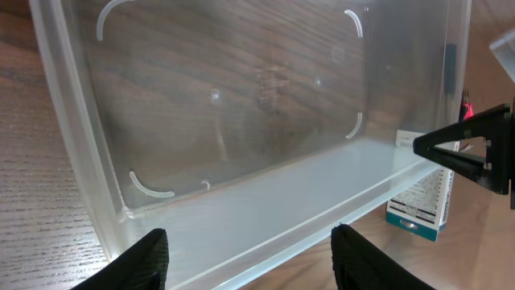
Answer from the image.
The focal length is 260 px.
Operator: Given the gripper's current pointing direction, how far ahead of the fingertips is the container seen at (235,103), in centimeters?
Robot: 15.5 cm from the fingertips.
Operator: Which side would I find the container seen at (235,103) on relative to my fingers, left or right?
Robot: Left, I think.
